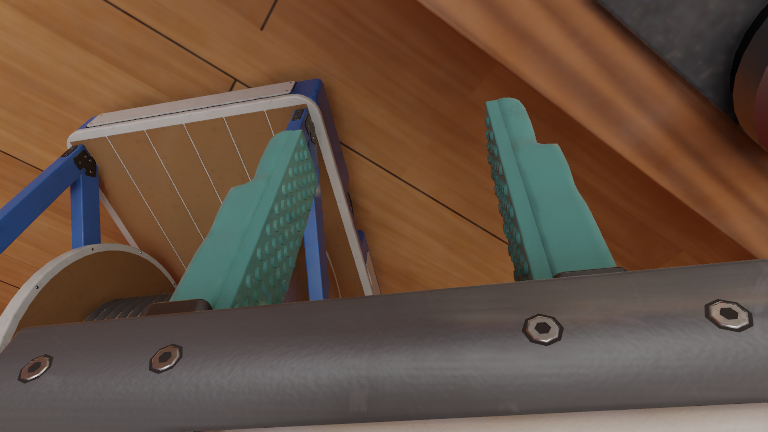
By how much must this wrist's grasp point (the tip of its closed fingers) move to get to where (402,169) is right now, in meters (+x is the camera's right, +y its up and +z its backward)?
(0.042, 0.092, -1.035)

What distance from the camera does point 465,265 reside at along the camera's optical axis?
137.1cm

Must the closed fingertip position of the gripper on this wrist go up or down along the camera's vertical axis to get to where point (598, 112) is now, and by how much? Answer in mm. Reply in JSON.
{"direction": "up", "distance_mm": 35}

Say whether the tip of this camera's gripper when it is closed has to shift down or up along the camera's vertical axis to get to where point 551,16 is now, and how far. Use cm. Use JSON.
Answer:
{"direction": "up", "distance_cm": 7.6}

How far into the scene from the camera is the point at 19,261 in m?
1.445

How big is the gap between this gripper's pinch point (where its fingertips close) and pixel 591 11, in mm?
150

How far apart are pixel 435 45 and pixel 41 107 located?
92.5cm

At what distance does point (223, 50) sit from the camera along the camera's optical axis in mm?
1026

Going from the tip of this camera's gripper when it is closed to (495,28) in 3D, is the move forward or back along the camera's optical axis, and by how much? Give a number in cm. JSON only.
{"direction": "forward", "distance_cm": 9.1}

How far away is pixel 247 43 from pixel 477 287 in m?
1.062

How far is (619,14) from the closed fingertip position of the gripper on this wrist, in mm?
151

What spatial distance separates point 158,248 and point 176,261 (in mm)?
54

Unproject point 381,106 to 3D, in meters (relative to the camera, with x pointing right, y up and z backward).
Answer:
(-0.006, 0.248, -1.087)

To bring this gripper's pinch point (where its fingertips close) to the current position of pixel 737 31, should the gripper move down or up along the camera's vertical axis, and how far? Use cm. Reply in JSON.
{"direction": "up", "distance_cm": 6.6}

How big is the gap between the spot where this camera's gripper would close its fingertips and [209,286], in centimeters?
7.7

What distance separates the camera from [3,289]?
5.003ft

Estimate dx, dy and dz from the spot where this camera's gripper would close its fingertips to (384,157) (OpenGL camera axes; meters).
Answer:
(-0.003, 0.119, -1.016)

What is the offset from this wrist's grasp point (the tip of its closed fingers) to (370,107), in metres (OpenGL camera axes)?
(-0.035, 0.223, -0.939)

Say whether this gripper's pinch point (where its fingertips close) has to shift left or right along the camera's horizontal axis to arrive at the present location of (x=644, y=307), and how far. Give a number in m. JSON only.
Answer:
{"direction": "right", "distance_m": 0.028}

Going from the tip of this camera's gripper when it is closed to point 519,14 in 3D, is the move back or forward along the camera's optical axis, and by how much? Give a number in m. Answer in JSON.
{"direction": "forward", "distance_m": 0.087}
